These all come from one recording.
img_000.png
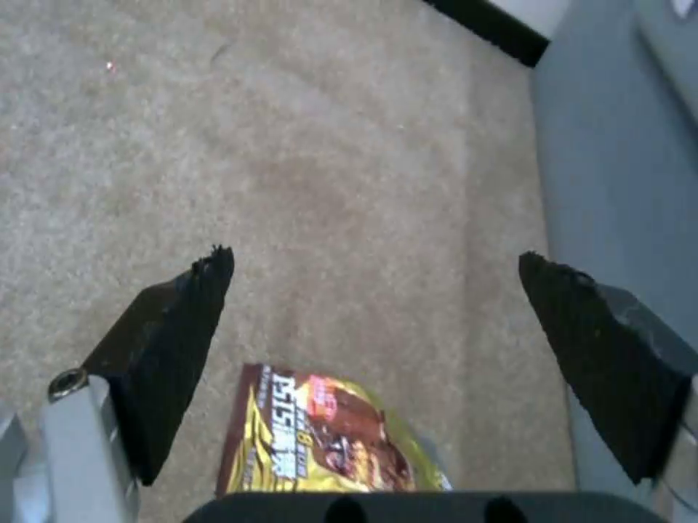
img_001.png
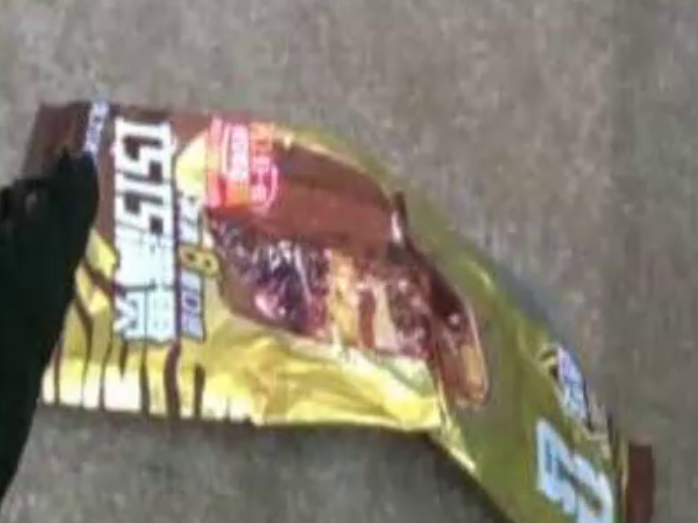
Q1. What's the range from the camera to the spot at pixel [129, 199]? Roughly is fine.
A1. It's 25 centimeters away.

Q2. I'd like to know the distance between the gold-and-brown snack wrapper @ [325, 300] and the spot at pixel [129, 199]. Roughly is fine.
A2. Approximately 6 centimeters.

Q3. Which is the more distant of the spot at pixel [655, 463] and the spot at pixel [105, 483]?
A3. The spot at pixel [655, 463] is further away.

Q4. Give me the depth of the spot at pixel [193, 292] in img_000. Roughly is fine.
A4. Looks like 10 centimeters.

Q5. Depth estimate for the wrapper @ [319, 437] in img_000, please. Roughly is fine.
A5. Maybe 26 centimeters.

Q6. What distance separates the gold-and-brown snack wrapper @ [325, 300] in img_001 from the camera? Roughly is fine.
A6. I'd estimate 24 centimeters.

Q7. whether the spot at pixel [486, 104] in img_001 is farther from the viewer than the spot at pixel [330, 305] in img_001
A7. Yes

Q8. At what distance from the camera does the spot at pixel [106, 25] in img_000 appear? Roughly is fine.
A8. About 39 centimeters from the camera.

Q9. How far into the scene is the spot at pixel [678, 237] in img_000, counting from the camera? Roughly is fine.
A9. The depth is 29 centimeters.

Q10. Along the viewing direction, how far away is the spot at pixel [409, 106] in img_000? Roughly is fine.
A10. I'd say 53 centimeters.

